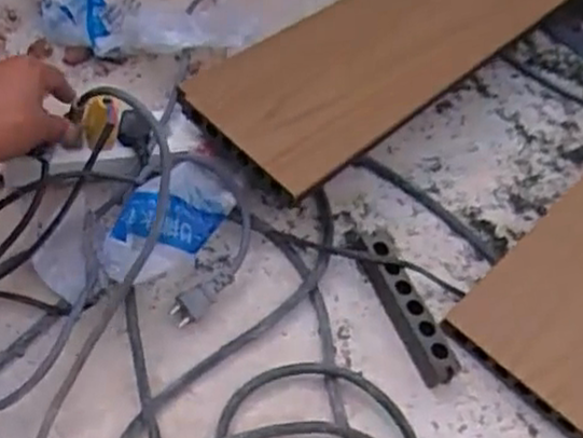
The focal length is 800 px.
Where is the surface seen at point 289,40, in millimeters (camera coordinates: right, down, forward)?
(-3, -178, 793)

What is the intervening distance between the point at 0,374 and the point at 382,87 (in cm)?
42.3

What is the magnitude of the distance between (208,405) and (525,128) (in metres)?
0.453

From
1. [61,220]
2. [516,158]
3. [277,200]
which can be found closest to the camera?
[61,220]

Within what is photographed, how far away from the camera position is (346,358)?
27.24 inches

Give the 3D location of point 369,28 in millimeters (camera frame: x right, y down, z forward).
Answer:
(73, -184, 780)

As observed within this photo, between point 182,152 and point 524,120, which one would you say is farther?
point 524,120

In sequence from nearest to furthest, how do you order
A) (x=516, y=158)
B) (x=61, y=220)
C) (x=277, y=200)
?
(x=61, y=220) < (x=277, y=200) < (x=516, y=158)

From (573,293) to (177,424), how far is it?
34.8 centimetres

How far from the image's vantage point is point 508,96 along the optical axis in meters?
0.893

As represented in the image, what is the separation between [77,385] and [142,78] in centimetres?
33.9

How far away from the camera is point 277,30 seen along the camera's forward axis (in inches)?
32.80

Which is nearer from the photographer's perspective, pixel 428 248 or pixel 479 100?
pixel 428 248

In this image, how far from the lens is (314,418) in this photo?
2.162 feet

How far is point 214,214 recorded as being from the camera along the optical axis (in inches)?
27.57

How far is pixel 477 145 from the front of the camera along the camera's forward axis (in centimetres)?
85.5

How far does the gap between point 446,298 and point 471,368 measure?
0.065m

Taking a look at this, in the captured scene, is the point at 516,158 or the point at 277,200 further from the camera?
the point at 516,158

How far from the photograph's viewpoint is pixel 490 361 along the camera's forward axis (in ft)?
2.270

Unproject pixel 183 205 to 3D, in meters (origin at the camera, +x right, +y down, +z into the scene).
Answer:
(-0.091, -0.011, 0.667)

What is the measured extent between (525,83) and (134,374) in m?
0.535

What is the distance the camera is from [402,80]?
767 mm

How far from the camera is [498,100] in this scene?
0.890 metres
